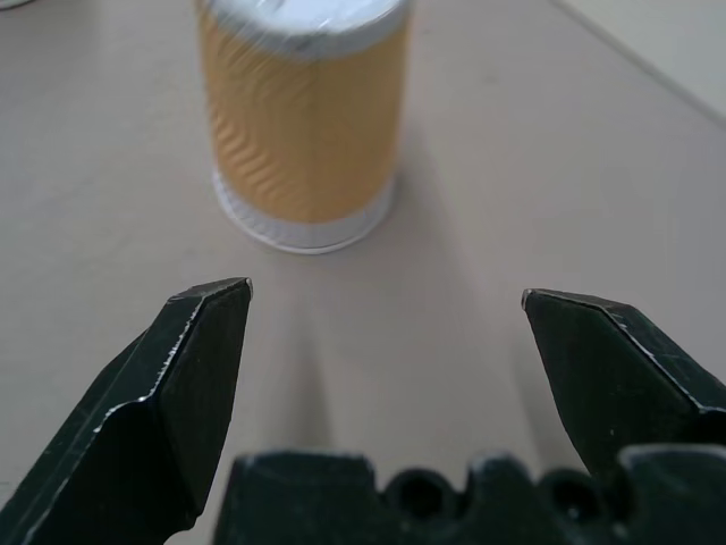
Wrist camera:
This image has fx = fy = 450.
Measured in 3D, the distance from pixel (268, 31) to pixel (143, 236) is 9.1 centimeters.
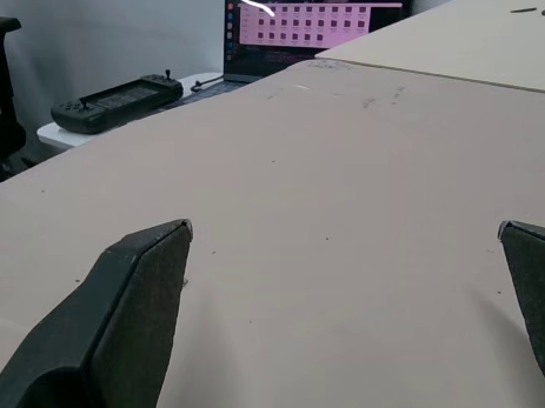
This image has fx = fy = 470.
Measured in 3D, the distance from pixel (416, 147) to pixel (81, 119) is 55.1 centimeters.
